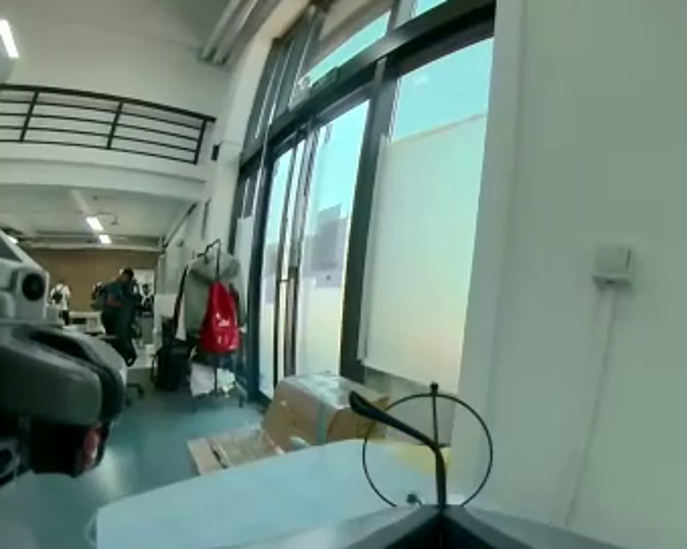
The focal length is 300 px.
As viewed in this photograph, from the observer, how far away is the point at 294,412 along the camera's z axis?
126.1 cm

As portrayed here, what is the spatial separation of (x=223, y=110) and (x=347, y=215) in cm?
377.7

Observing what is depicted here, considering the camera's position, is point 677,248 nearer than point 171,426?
Yes

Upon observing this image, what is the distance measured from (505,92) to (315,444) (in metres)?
1.355

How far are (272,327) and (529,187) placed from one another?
7.932ft

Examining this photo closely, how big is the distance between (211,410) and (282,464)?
2755 mm

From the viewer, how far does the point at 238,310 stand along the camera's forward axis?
10.116 ft

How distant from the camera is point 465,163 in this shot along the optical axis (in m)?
1.312

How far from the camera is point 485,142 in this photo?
0.829 metres

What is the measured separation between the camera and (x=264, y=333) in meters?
2.926

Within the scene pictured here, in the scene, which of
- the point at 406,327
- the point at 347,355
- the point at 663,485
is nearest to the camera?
the point at 663,485

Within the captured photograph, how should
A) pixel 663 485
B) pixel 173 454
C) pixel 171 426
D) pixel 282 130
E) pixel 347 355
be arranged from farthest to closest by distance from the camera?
pixel 282 130
pixel 171 426
pixel 173 454
pixel 347 355
pixel 663 485

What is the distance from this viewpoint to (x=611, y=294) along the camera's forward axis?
19.70 inches

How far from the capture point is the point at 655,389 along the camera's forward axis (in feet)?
1.229

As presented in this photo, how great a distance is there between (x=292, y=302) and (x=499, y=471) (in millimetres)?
1972

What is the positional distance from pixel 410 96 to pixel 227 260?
2.222 m

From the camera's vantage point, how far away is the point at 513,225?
732 millimetres

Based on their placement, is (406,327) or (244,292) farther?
(244,292)

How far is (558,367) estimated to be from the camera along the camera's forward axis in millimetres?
569

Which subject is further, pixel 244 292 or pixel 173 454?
pixel 244 292

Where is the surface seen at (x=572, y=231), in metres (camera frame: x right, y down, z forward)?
(0.522, -0.132, 0.599)

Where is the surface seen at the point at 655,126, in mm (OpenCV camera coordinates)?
(652, -406, 459)

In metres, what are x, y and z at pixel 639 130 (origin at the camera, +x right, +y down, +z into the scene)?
(0.630, -0.396, 0.491)
